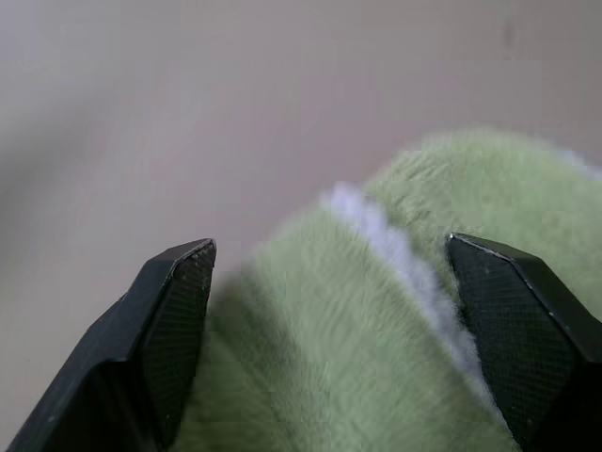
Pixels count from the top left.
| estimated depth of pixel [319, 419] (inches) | 3 |
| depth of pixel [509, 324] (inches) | 3 |
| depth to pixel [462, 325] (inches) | 3 |
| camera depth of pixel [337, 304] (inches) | 4 |
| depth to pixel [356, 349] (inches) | 3 |
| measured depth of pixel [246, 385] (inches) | 3 |
